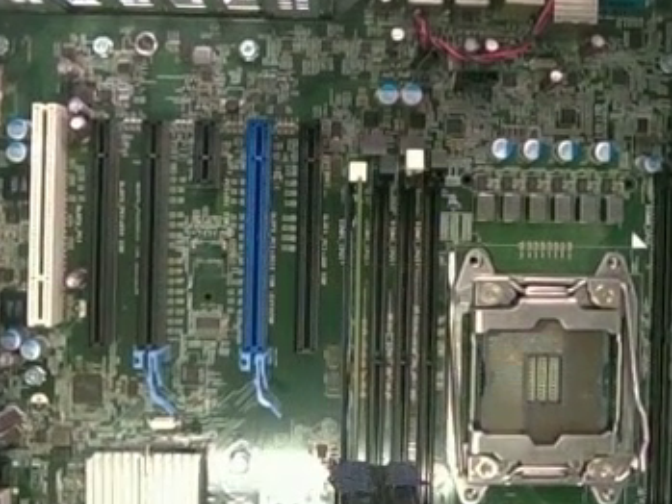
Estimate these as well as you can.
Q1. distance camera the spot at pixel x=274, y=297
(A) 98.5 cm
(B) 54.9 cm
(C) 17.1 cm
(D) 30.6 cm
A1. D

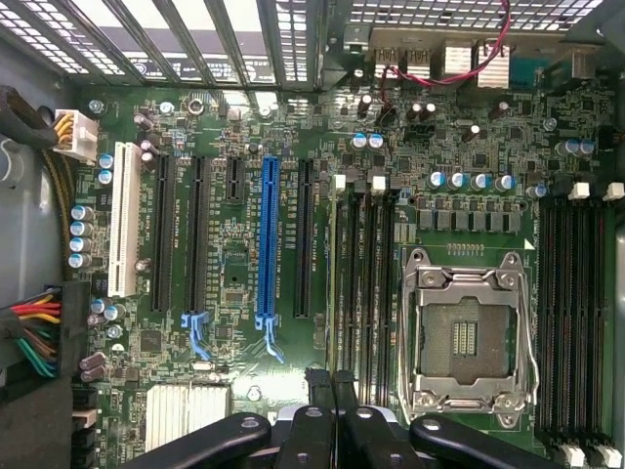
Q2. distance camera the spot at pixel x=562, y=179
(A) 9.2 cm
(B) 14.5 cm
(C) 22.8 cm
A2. C

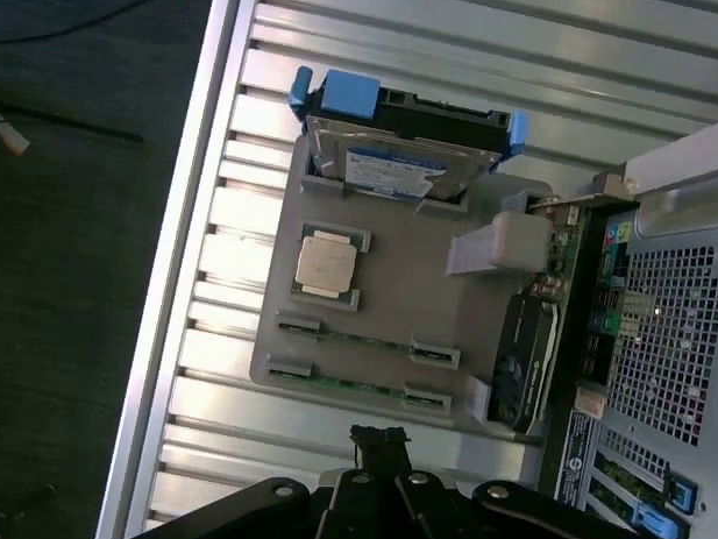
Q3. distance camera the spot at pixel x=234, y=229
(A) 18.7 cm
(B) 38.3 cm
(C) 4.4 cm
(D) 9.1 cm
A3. B

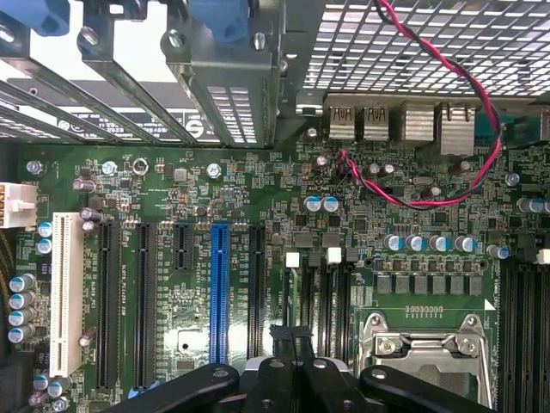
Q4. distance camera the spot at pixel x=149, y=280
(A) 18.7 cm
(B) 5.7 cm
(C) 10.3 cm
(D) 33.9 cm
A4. A

